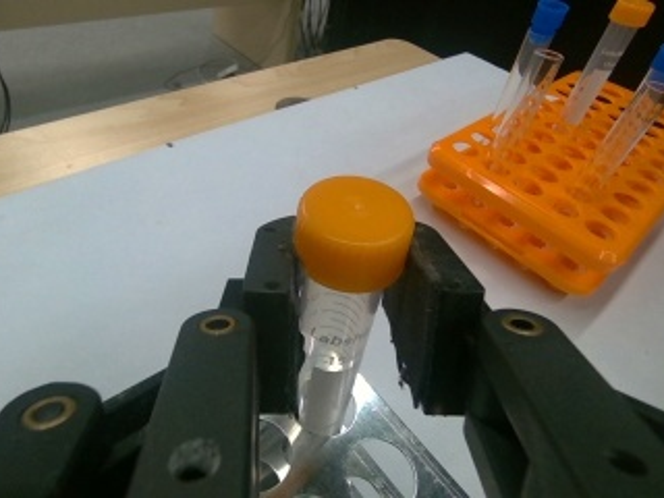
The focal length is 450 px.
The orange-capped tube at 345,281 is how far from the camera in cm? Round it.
around 9 centimetres
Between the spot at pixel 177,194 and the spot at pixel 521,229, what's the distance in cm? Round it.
around 22 centimetres
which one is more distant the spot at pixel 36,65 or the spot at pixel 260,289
the spot at pixel 36,65
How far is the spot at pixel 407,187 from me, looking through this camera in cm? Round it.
around 34 centimetres
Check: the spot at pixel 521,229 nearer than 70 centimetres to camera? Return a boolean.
true
